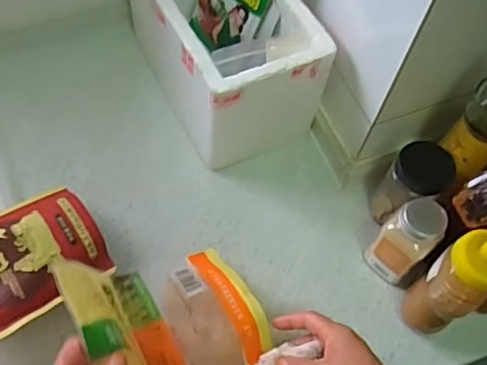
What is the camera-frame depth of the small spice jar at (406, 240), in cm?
57.4
